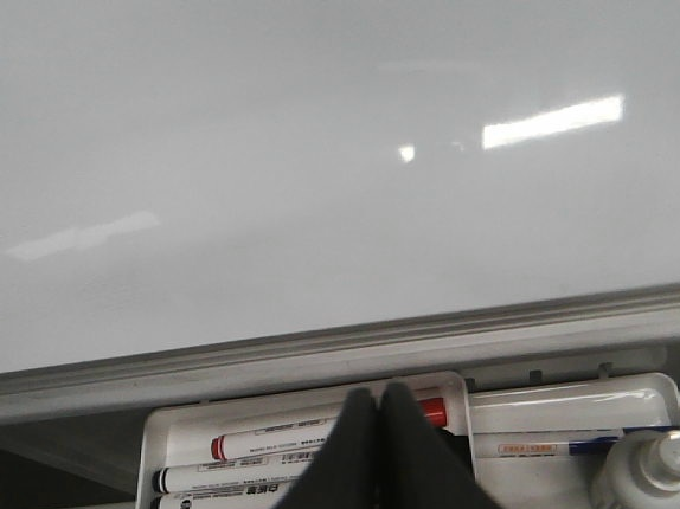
(1) Do we move right or left to line up with the marker seen at 273,468?
Solution: left
(2) Does the hand have to go higher or lower in its camera image to point at the marker seen at 273,468?
Solution: down
